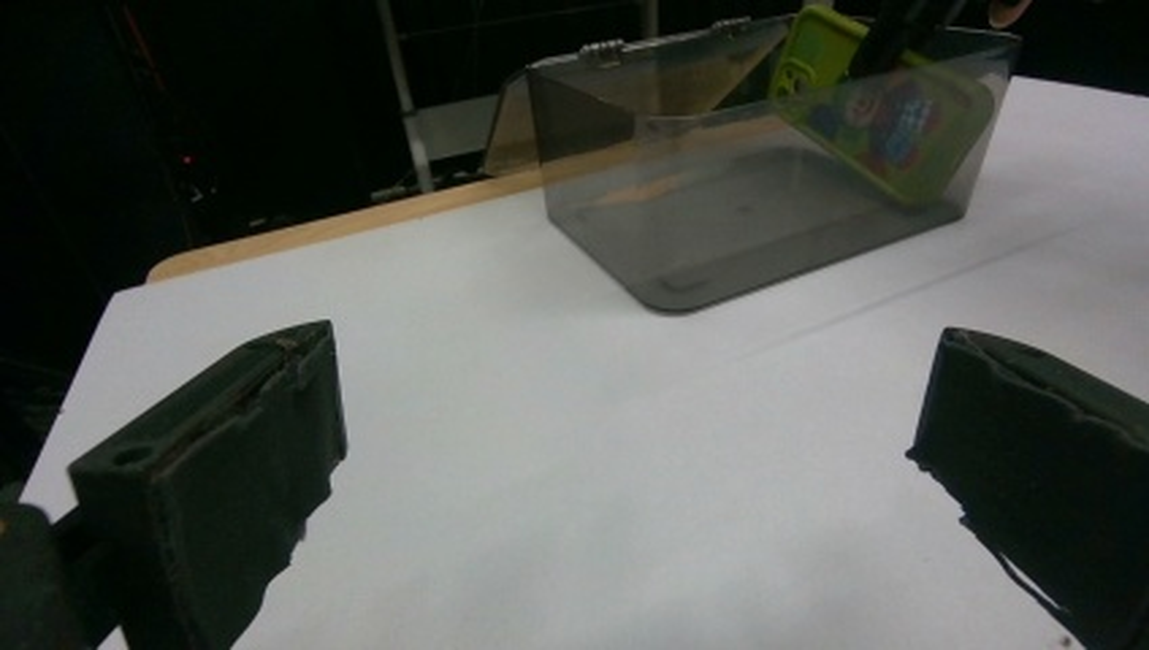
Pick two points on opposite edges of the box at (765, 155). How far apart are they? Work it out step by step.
Real span ≈ 25.6 cm
Edge pixels: (547, 194), (995, 116)
Span in pixels = √((995 - 547)² + (194 - 116)²) = 455 px
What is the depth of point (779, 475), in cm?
21.0
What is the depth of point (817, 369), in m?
0.255
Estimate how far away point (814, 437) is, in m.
0.223
